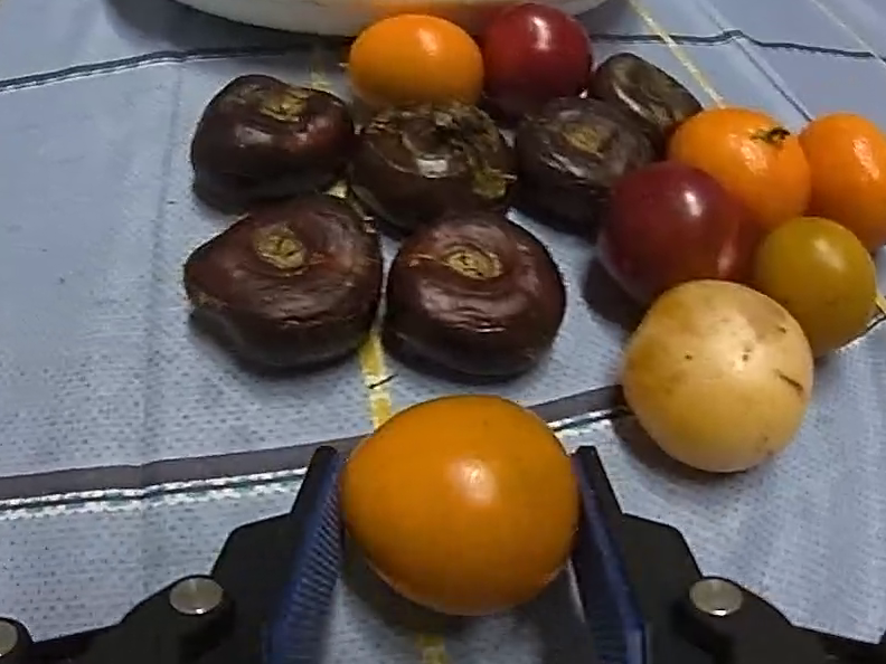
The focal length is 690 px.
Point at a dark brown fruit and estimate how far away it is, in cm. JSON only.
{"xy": [422, 164], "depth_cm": 16.9}
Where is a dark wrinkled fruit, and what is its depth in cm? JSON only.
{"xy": [285, 285], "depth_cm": 14.1}
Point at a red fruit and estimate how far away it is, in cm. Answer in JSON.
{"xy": [671, 225], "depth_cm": 15.3}
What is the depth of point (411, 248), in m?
0.157
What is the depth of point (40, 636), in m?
0.103
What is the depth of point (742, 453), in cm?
13.1
